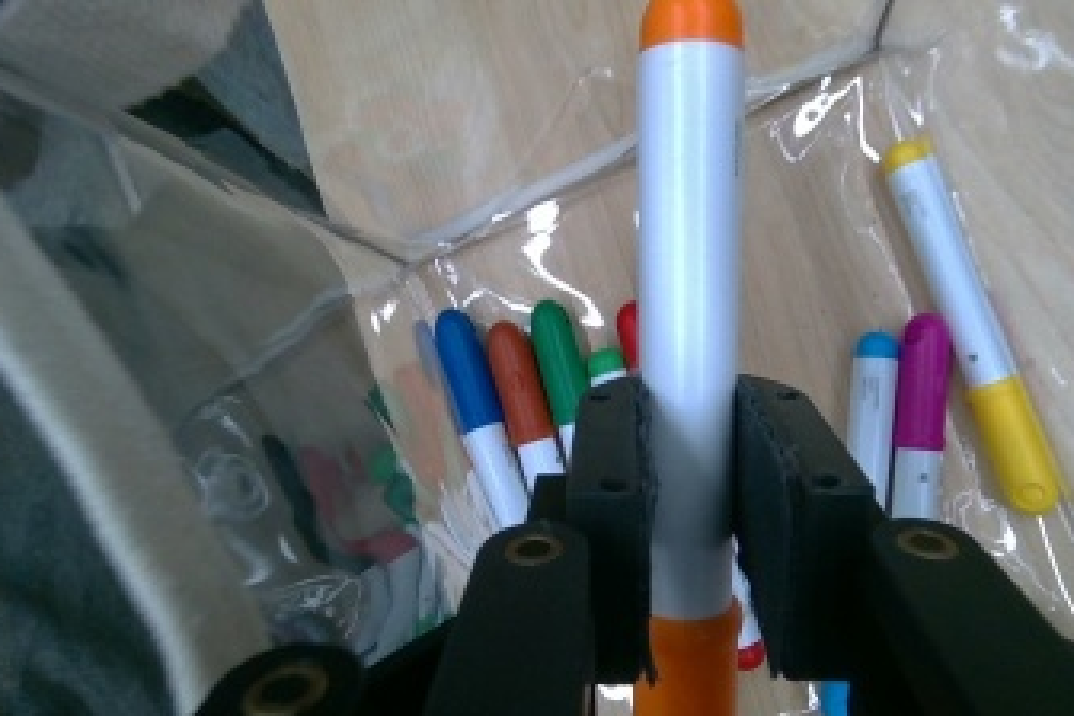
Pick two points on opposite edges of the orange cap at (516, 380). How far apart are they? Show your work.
True size ~ 4.3 cm
Edges: (501, 324), (533, 438)
Apparent size = sqrt((533 - 501)**2 + (438 - 324)**2) = 118 px
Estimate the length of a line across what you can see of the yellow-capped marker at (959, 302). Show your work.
True size ~ 13.1 cm
Edges: (898, 146), (1041, 509)
Apparent size = sqrt((1041 - 898)**2 + (509 - 146)**2) = 390 px
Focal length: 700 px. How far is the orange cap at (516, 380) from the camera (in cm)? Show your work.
Depth = focal length * true size / apparent size = 700 * 4.3 / 118 = 25.5 cm
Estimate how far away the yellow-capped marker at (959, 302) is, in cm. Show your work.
Depth = focal length * true size / apparent size = 700 * 13.1 / 390 = 23.5 cm
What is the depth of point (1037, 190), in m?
0.245
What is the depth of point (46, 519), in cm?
23.3
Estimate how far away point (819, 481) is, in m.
0.078
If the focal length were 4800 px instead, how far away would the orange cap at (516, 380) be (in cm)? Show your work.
Depth = focal length * true size / apparent size = 4800 * 4.3 / 118 = 174.9 cm
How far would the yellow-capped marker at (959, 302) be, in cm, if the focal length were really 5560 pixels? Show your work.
Depth = focal length * true size / apparent size = 5560 * 13.1 / 390 = 186.8 cm
